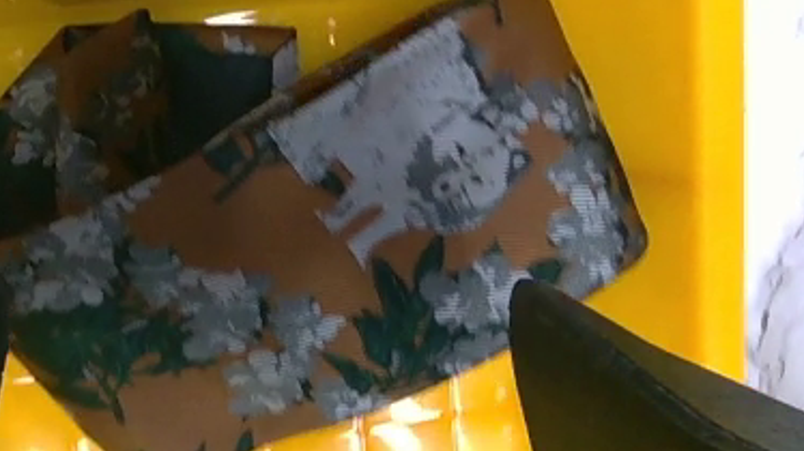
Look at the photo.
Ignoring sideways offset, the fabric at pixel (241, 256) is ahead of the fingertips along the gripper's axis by 1.3 cm.
